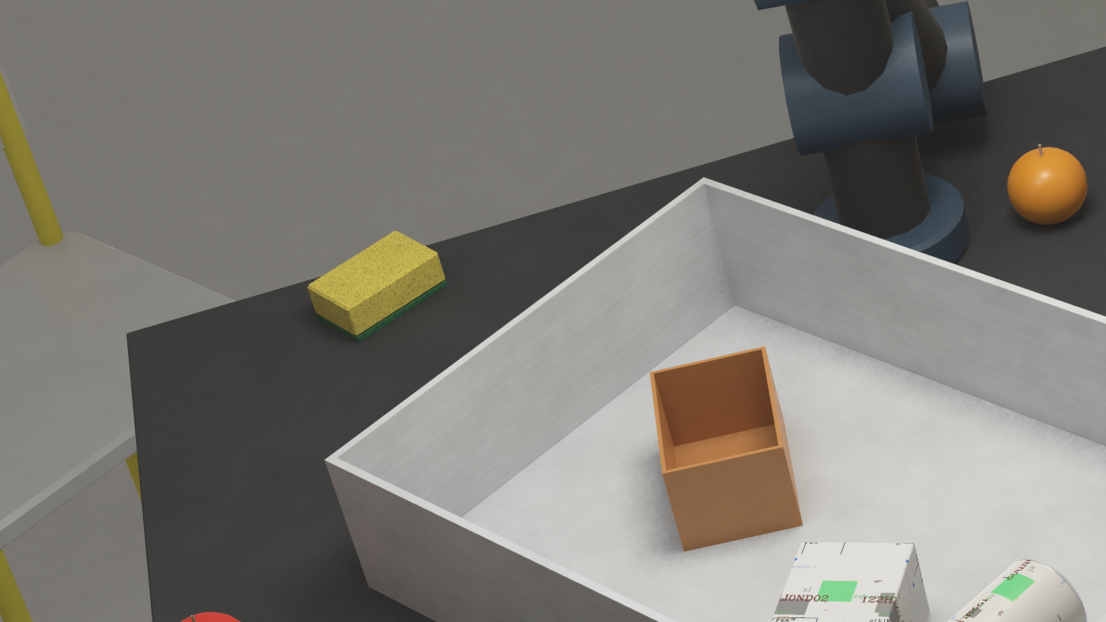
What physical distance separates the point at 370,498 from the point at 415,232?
2188mm

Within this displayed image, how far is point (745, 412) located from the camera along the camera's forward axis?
2.491 meters

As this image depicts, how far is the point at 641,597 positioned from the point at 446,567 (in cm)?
14.1

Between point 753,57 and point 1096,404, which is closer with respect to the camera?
point 1096,404

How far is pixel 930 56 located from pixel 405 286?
46.9cm

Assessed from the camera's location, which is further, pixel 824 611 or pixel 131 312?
pixel 131 312

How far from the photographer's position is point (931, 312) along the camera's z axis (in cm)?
245.4

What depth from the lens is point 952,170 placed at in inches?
107.72

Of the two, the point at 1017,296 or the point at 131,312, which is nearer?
the point at 1017,296

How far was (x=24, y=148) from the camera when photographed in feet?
12.340

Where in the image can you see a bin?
[720,428]

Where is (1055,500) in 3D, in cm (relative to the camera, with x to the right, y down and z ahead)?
(35.4, 13.3, 235.1)

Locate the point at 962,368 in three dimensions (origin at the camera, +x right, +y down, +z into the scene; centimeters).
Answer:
(30.3, 4.2, 246.4)

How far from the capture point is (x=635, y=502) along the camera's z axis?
8.089 feet

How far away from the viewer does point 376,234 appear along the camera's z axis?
4.571 meters

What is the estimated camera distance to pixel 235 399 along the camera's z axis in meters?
2.712

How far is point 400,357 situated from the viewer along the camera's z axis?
8.872 ft

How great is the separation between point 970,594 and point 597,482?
334mm
